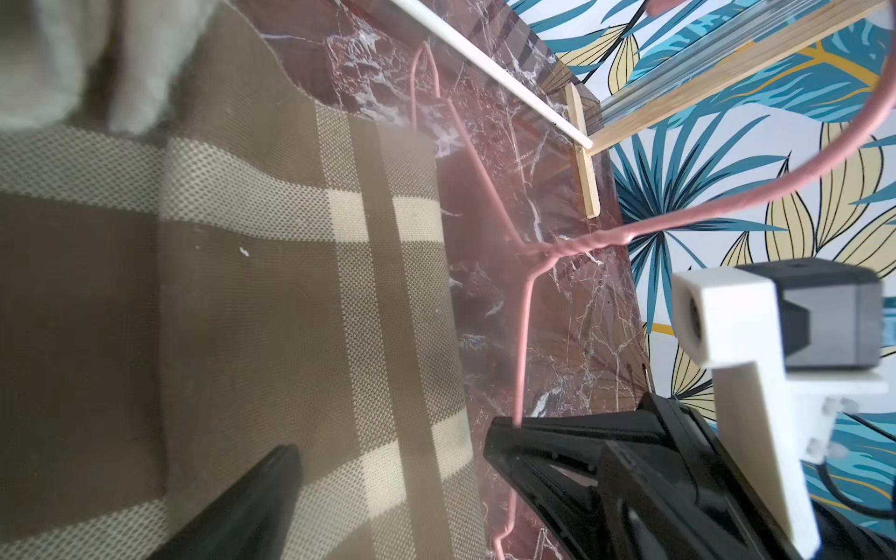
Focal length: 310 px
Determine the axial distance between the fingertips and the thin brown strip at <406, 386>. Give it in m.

The thin brown strip at <406, 386>: 0.089 metres.

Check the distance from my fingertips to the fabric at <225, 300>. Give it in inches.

That's about 4.8 inches.

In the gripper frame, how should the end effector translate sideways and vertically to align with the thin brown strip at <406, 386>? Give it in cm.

You'd move 2.6 centimetres left and 6.1 centimetres down.

